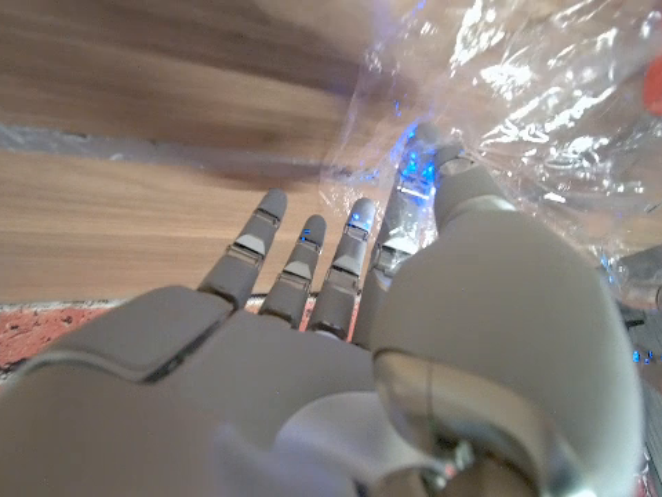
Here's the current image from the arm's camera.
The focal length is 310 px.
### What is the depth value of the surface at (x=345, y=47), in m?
0.126 m

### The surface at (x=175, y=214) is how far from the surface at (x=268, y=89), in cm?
12.5 cm

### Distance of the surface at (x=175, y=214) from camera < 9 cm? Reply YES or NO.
NO

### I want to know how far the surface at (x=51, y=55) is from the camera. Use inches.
4.8 in

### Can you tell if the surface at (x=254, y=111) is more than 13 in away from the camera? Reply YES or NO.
NO

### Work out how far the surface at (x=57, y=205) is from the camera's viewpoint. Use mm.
203 mm

